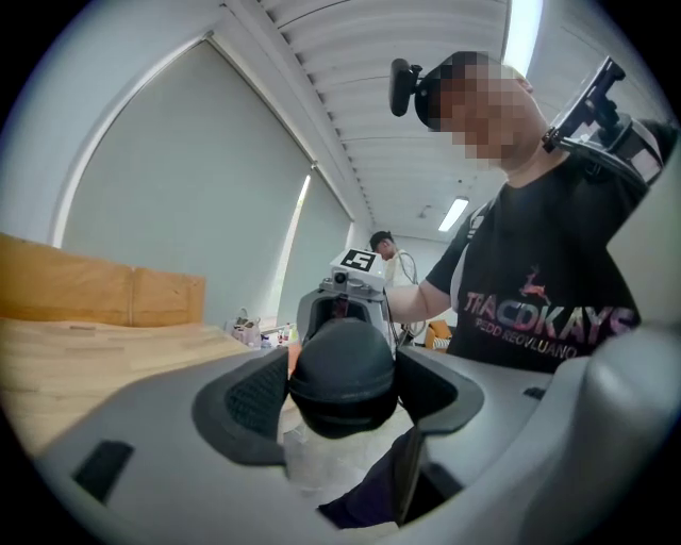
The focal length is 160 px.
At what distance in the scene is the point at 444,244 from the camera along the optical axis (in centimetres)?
358.6

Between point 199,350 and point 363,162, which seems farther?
point 363,162

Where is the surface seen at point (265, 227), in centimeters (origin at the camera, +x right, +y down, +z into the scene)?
(-70.4, -40.7, 139.6)

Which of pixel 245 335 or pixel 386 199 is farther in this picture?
pixel 386 199

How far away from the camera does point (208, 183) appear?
821 mm

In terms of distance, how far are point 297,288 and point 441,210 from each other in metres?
2.848

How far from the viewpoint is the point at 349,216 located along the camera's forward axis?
3197 millimetres

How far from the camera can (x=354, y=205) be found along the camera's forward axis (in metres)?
2.961

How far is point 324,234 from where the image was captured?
240.6cm

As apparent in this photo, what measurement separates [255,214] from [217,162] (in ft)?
1.732

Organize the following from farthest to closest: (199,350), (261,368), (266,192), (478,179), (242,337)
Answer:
(478,179) → (266,192) → (242,337) → (199,350) → (261,368)

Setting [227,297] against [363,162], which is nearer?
[227,297]

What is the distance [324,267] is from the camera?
256.2 centimetres

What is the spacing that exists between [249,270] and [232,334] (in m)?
0.563

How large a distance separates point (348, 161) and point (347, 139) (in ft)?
1.244

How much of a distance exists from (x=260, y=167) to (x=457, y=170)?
2329mm

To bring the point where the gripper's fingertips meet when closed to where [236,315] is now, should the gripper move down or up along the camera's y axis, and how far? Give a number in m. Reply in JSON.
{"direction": "down", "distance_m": 0.344}

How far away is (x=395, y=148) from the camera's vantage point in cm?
164.3

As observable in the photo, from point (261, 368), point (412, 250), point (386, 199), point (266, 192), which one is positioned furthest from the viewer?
point (412, 250)

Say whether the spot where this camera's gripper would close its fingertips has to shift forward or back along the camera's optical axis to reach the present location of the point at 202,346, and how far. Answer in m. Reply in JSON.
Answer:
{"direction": "forward", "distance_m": 0.413}

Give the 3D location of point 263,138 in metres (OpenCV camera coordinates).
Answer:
(-0.685, -1.172, 1.102)

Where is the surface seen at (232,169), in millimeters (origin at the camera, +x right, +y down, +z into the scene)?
(-817, -765, 958)

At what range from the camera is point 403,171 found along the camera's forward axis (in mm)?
2007

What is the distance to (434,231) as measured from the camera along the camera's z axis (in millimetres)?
3435

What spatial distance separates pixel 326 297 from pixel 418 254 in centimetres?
402.2

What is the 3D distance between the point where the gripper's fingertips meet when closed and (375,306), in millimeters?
119

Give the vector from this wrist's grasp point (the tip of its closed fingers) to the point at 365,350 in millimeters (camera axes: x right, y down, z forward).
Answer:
(5, -12, -33)
